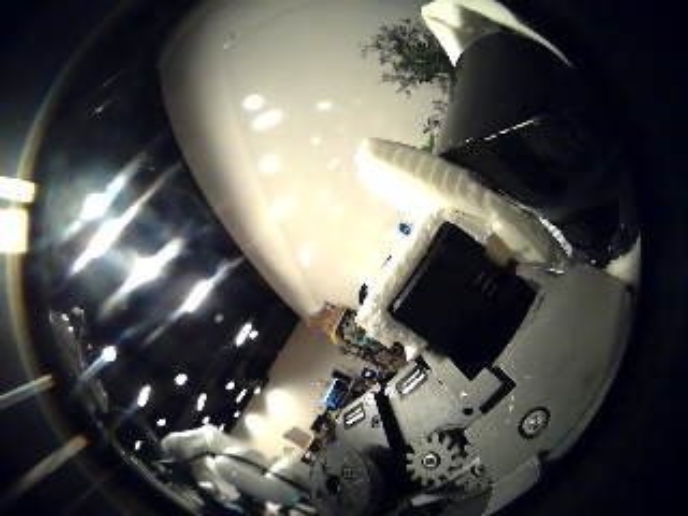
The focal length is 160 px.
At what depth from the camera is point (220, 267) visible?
10.222 ft

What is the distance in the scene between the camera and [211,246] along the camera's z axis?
9.338ft

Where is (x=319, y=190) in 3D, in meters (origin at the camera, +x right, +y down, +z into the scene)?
(-0.138, -0.415, 1.008)

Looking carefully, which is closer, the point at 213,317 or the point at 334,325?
the point at 334,325

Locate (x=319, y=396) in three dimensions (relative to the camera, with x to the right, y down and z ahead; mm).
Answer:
(-720, 4833, 4339)

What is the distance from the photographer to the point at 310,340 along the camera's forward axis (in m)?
5.948

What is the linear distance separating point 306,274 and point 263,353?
4812 millimetres

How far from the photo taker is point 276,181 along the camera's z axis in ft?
3.591

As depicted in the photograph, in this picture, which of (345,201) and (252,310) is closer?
(345,201)

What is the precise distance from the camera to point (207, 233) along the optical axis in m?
2.710

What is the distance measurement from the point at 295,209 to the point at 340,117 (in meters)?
0.772

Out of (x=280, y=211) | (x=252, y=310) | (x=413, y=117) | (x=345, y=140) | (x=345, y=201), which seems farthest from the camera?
(x=252, y=310)

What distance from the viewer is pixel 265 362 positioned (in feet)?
16.105

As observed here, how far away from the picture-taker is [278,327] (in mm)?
5357

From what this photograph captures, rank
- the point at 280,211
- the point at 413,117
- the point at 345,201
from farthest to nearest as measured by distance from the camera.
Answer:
the point at 280,211
the point at 345,201
the point at 413,117

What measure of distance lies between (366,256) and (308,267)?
0.809m

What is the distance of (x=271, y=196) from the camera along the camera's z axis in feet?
4.045

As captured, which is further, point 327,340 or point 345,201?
point 327,340

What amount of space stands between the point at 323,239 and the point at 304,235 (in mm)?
202

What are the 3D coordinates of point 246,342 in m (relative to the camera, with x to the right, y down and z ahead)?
(-2.814, 2.649, 4.037)

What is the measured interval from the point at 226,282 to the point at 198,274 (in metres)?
0.755

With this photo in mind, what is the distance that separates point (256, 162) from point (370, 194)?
2.861 feet

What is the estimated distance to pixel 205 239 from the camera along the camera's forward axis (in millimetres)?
2689
